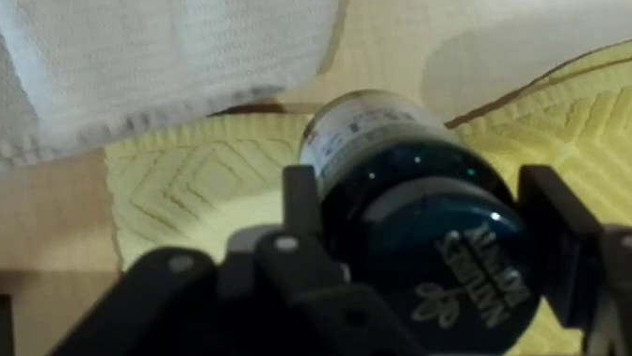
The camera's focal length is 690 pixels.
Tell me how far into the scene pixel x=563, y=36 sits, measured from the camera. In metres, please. about 0.327 m
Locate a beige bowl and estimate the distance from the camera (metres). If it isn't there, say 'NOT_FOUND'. NOT_FOUND
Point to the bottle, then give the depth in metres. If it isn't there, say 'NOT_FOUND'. x=444, y=266, 0.142 m
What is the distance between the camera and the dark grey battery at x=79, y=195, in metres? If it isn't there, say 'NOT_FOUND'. NOT_FOUND
